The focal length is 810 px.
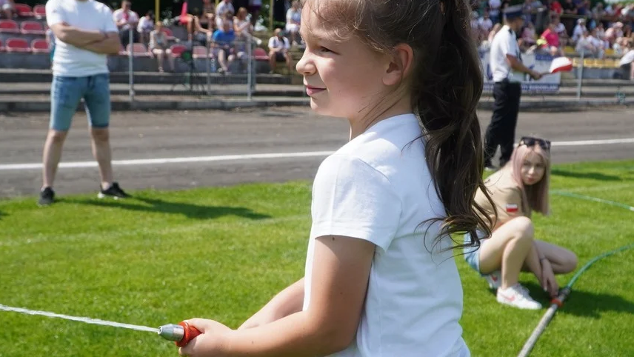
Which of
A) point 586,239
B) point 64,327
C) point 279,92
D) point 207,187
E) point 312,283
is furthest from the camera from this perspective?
point 279,92

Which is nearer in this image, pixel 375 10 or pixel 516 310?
pixel 375 10

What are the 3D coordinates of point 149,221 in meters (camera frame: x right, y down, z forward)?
(-1.48, 0.38, 7.19)

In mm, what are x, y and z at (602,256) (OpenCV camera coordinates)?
(2303, 630, 6480)

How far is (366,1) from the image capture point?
1.67 metres

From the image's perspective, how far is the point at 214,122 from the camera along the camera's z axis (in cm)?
1608

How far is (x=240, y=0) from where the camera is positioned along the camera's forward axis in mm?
29471

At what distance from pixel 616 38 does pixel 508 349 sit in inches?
1303

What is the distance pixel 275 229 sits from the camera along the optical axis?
23.1ft

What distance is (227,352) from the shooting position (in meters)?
1.82

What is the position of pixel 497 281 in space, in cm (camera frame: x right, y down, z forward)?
(123, 70, 550)

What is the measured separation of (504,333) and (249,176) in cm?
588

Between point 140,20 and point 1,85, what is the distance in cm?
714

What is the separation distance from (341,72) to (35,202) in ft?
21.7

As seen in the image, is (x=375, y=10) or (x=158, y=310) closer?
(x=375, y=10)

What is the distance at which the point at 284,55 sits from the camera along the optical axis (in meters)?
23.4

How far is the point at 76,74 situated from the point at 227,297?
3.56 meters

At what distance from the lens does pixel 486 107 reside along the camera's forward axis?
2213 cm

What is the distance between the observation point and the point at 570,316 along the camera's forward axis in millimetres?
5110

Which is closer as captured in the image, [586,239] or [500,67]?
[586,239]

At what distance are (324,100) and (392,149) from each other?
0.73 ft

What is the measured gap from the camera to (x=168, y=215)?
295 inches

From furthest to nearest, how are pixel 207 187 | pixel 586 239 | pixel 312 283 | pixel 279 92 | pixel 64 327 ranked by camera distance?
pixel 279 92 → pixel 207 187 → pixel 586 239 → pixel 64 327 → pixel 312 283
